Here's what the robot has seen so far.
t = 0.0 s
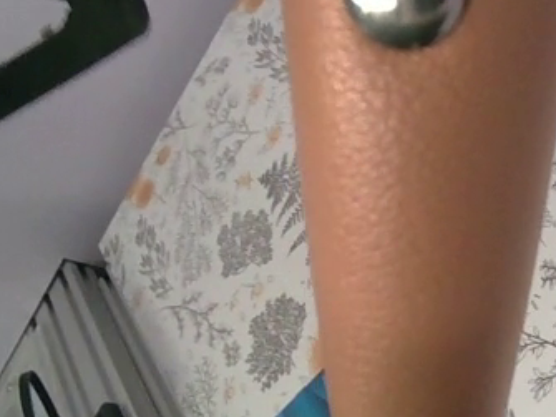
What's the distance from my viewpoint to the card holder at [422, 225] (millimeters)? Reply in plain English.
The picture puts the card holder at [422, 225] at a depth of 42 millimetres.
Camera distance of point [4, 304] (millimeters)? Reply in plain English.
The z-distance from the camera to point [4, 304] is 767 millimetres.
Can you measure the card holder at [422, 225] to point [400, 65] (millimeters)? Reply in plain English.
The card holder at [422, 225] and point [400, 65] are 10 millimetres apart.
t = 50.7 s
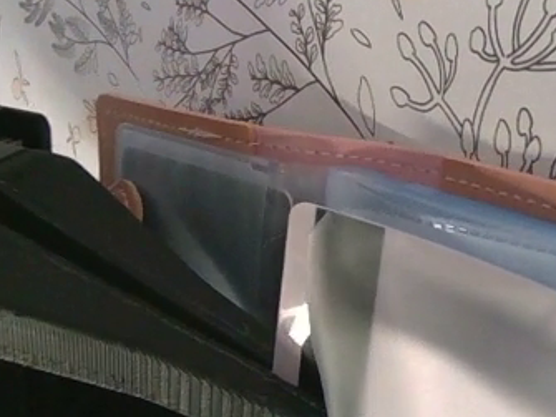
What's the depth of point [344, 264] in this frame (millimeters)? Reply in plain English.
The picture puts point [344, 264] at a depth of 117 millimetres.
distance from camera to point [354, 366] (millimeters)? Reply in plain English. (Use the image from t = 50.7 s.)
From where the picture was taken, point [354, 366] is about 120 millimetres away.
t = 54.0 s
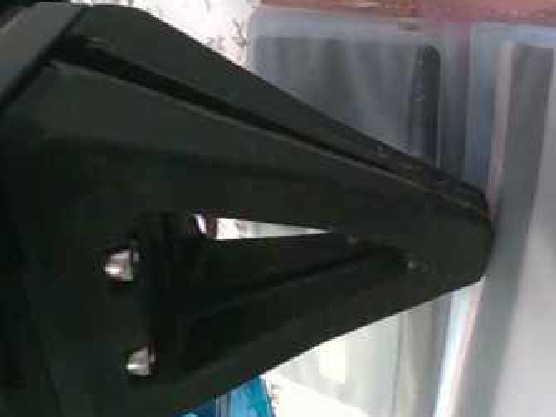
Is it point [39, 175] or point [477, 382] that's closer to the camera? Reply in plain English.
Of the two, point [39, 175] and point [477, 382], the one nearest the camera is point [39, 175].
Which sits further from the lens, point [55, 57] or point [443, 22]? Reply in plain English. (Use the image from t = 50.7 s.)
Measured from the camera, the farther of point [443, 22] and point [55, 57] is point [55, 57].
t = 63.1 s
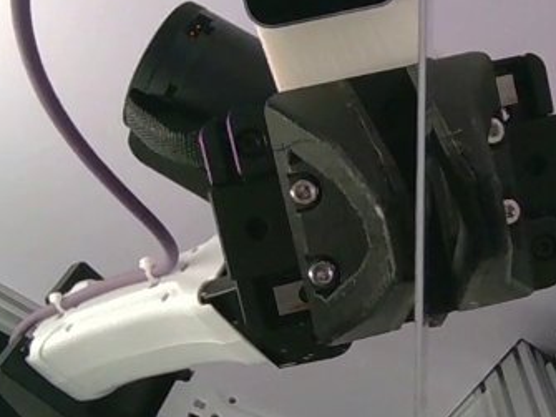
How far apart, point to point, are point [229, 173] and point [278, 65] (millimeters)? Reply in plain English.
The segment joining point [229, 173] and point [278, 65] has a length of 33 millimetres.
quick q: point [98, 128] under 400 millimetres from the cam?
no
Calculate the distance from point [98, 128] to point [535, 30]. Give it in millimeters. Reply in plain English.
As the crow flies, point [98, 128] to point [535, 30] is 441 millimetres.
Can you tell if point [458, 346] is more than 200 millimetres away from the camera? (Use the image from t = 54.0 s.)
no
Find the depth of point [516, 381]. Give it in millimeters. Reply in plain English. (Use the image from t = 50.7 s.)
From where the picture was taken, point [516, 381] is about 99 millimetres away.
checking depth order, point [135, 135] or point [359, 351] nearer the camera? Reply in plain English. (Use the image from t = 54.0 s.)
Of point [359, 351] and point [135, 135], the one nearer the lens is point [135, 135].
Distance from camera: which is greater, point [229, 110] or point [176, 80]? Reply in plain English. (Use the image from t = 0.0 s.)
Of the pair point [229, 110] and point [176, 80], the one farther out is point [176, 80].
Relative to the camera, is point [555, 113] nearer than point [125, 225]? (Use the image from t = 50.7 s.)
yes
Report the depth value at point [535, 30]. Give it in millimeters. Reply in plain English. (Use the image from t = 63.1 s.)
Point [535, 30] has a depth from the camera of 660 millimetres.
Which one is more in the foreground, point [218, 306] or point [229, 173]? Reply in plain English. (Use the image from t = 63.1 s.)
In the comparison between point [218, 306] and point [229, 173], the closer to the camera is point [229, 173].
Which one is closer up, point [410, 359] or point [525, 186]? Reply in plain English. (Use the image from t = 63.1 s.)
Comparing point [410, 359] and point [525, 186], the smaller distance from the camera belongs to point [525, 186].
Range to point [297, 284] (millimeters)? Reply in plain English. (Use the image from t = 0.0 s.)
Relative to the camera, point [297, 284] sits at a depth of 477 millimetres.
